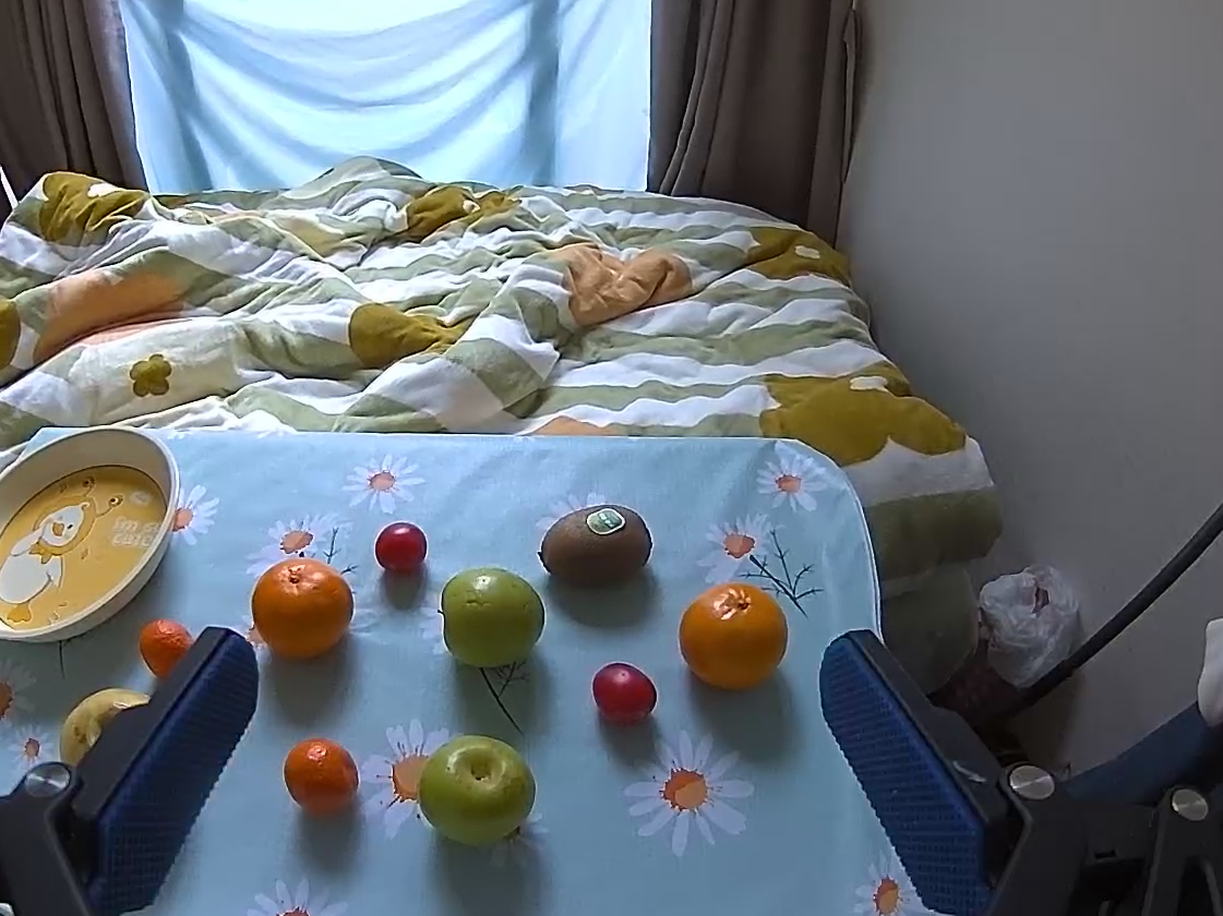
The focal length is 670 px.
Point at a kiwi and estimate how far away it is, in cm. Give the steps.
Position in the image: (589, 547)
Edges: (541, 559), (649, 532)
Size in pixels = sqrt((649 - 541)^2 + (559 - 532)^2) = 111 px
Actual size: about 6.5 cm
Distance from the camera = focal length * actual size / size in pixels = 670 * 6.5 / 111 = 39.2 cm
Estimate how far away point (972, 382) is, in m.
0.87
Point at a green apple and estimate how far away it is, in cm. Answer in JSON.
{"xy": [475, 788], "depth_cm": 25.9}
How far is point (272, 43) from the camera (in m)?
1.32
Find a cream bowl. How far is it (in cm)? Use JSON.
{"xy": [62, 538], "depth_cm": 40.5}
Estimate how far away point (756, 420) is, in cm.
70.3
